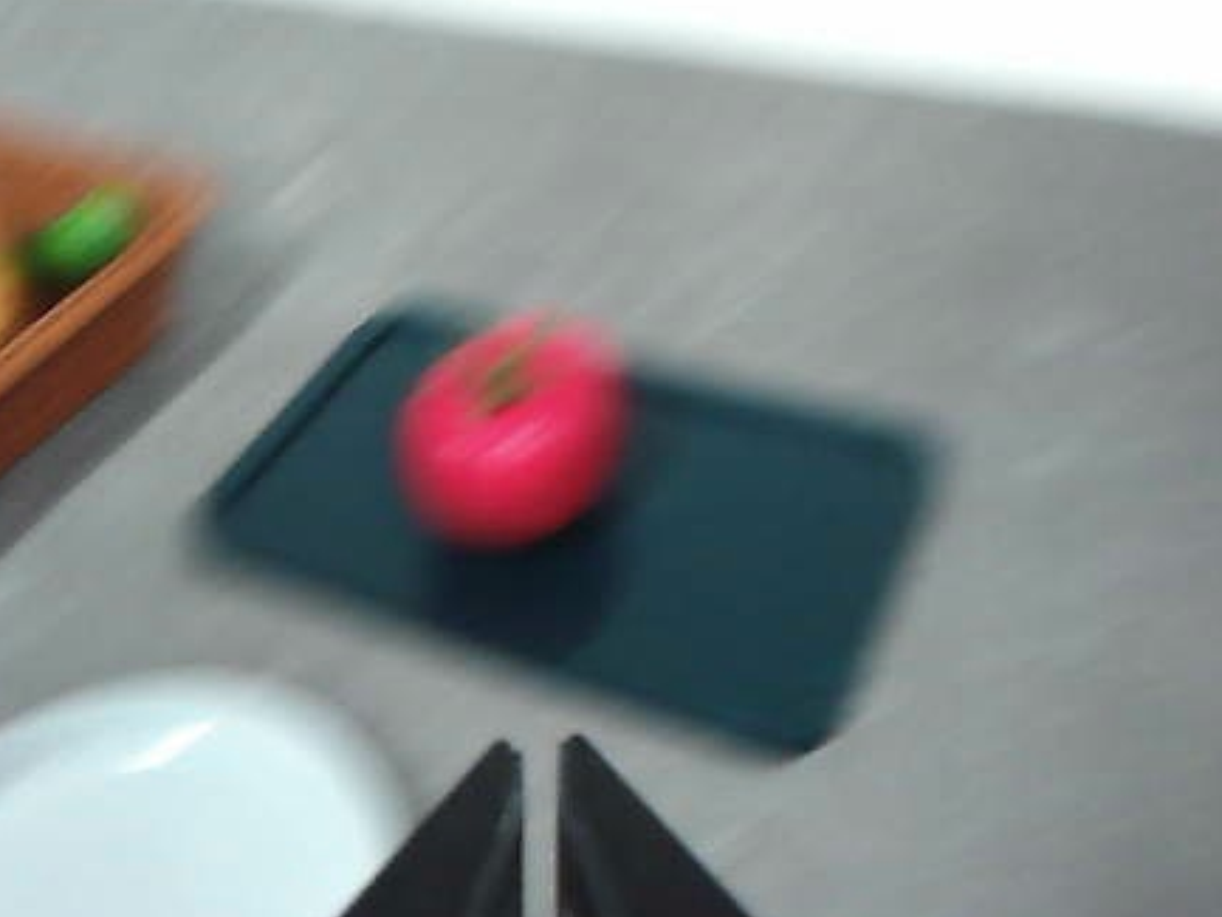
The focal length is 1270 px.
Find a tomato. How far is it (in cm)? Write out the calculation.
Location: (515, 424)
Opposite edges: (469, 343), (561, 527)
Size in the image = √((561 − 469)² + (527 − 343)²) = 206 px
Actual size ≈ 7.7 cm
Depth = focal length × actual size / size in the image = 1270 × 7.7 / 206 = 47.5 cm
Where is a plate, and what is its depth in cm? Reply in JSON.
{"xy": [111, 867], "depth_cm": 40.5}
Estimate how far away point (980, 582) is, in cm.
46.2
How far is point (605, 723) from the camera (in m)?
0.432
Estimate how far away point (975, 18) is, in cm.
67.9
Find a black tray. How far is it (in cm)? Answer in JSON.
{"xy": [721, 591], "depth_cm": 46.3}
